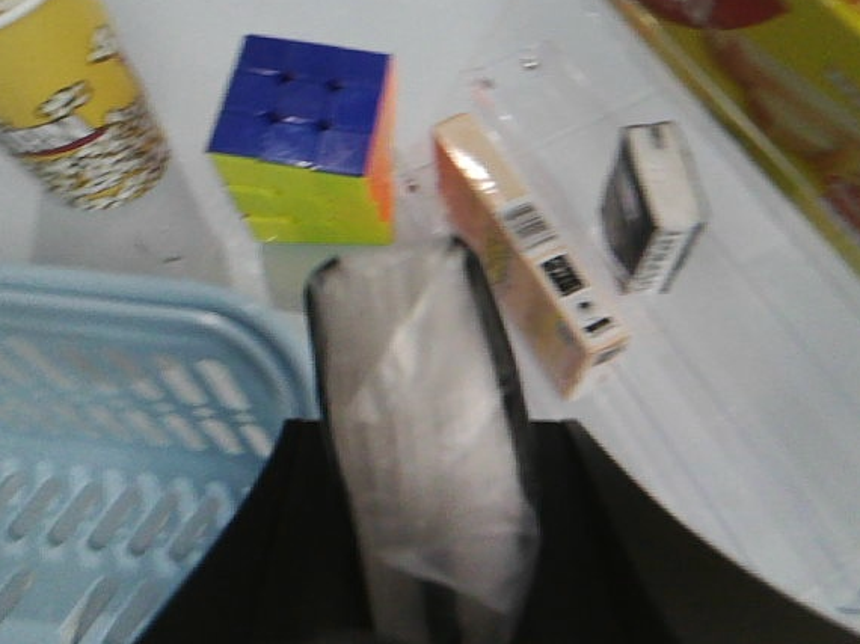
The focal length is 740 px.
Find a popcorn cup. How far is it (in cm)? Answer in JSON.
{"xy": [46, 70], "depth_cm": 36.7}
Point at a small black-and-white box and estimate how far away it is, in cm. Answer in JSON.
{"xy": [651, 205], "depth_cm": 32.1}
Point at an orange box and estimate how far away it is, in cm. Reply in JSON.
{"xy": [530, 249], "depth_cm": 37.7}
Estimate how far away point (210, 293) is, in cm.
26.0
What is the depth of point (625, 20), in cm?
36.6
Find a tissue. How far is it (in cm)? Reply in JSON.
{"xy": [423, 385], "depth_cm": 10.1}
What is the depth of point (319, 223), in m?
0.451
